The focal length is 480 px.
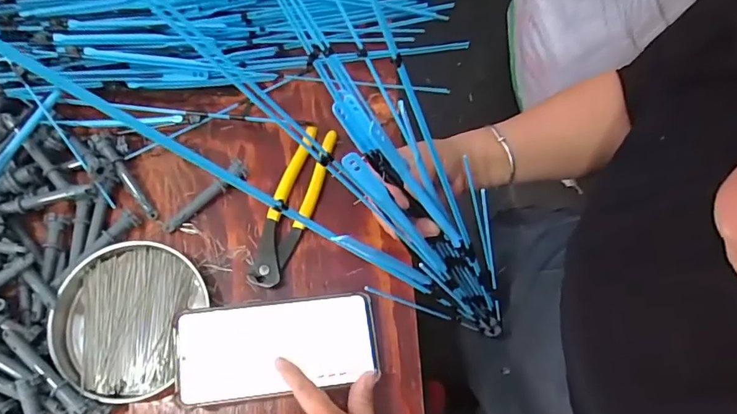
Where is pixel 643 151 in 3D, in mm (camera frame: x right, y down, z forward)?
(175, -35, 324)

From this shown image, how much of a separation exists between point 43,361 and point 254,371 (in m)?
0.173

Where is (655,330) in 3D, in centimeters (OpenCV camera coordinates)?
(15.6, 6.8, 27.3)

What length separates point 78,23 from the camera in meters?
0.444

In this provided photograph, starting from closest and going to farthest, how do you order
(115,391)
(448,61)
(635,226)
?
1. (635,226)
2. (115,391)
3. (448,61)

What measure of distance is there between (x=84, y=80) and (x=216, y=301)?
0.242 metres

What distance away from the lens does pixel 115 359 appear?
0.392 m

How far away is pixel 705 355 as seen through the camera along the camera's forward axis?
24.9cm

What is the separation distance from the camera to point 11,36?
1.400 ft

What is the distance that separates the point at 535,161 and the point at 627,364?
22.5 cm

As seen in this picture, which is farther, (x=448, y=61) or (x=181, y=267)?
(x=448, y=61)

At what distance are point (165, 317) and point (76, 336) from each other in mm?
89

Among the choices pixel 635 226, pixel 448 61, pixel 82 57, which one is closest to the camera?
pixel 635 226

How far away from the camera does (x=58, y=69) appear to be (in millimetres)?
442

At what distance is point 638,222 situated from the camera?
298 mm

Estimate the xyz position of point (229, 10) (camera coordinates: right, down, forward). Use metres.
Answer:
(-0.145, -0.203, 0.503)

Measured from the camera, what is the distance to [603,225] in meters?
0.322

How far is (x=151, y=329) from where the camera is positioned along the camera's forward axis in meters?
0.403

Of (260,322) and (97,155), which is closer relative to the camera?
(260,322)

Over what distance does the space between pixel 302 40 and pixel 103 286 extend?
313 millimetres

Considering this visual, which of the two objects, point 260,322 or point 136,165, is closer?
point 260,322

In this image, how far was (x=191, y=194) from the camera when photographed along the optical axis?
0.462 metres

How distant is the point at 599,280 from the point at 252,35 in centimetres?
39.4
